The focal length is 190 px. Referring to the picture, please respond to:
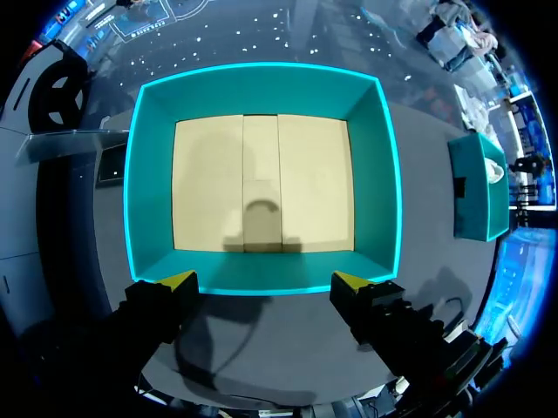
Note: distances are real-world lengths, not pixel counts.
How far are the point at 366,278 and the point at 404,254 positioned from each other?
0.242 m

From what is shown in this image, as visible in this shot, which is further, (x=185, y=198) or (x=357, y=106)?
(x=185, y=198)

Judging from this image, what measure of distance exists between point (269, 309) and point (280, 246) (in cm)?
14.1

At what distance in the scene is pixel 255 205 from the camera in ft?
1.084

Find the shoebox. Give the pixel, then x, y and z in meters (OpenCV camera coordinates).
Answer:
(261, 77), at (-0.017, -0.190, 0.220)

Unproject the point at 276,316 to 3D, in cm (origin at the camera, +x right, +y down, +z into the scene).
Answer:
(0.8, 22.7, 34.0)

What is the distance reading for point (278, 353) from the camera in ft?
1.122

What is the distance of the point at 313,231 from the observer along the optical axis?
0.334m

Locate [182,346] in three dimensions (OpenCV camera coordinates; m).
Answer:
(-0.232, 0.355, 0.334)

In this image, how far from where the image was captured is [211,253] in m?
0.314

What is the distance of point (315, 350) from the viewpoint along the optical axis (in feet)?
1.133

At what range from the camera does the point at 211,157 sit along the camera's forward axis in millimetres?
325

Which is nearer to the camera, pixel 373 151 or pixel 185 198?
pixel 373 151

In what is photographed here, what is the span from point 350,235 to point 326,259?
0.086 meters

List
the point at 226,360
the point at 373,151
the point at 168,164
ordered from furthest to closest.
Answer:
the point at 226,360 > the point at 168,164 > the point at 373,151

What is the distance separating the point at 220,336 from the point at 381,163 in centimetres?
46.9

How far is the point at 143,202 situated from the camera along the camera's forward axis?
23.2cm

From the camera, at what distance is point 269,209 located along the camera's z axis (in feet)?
1.087
